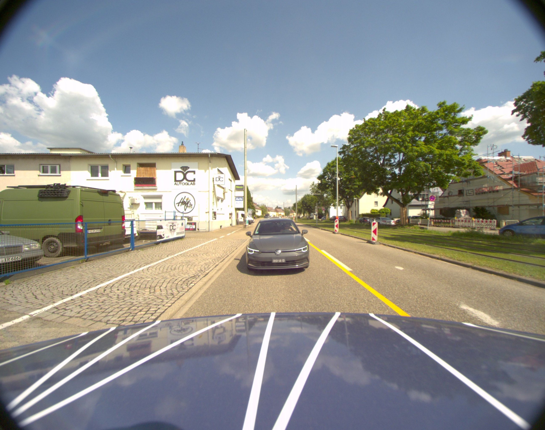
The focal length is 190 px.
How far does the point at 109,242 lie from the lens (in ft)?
22.6

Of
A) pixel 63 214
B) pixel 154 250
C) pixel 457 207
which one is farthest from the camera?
pixel 457 207

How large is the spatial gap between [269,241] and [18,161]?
2745cm

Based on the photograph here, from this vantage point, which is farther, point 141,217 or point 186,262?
point 141,217

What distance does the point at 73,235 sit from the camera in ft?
21.6

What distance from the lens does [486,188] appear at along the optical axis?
25.3 meters

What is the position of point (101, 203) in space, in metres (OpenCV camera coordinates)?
(-6.83, -0.56, 7.58)

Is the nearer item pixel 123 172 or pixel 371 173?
pixel 123 172

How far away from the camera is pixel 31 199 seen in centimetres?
670

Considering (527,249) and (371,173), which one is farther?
(371,173)

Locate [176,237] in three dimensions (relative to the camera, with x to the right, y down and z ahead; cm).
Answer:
(-586, 125, 1155)

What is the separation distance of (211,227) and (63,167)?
1496 centimetres

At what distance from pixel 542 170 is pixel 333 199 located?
33.1 m

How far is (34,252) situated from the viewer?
5.27 m

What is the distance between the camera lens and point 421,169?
19455 millimetres

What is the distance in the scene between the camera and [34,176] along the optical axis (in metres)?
17.9

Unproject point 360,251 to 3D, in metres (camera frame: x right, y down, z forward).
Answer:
(3.95, 1.56, 8.67)

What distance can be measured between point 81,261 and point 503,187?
4003cm

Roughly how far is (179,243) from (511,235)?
2091 cm

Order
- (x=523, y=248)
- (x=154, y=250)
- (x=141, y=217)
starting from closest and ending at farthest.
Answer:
(x=154, y=250) < (x=523, y=248) < (x=141, y=217)

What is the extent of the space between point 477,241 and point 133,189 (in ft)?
88.2

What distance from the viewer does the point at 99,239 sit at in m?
7.45

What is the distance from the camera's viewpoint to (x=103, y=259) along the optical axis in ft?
23.3
